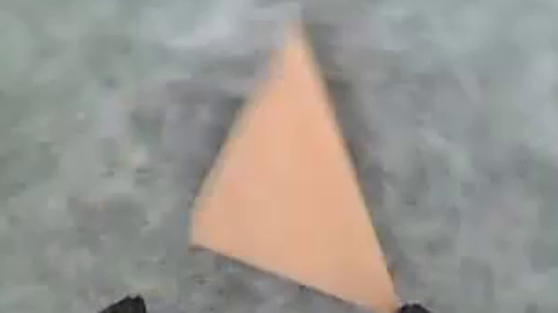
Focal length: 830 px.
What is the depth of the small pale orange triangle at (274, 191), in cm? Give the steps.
True span: about 2.6 cm
Edges: (193, 219), (351, 165)
Span in pixels = sqrt((351 - 193)^2 + (219 - 165)^2) = 167 px
Distance from the camera = focal length * true span / span in pixels = 830 * 2.6 / 167 = 12.9 cm
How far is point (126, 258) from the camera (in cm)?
13.5
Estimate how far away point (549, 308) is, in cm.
13.4
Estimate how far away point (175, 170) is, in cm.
12.8
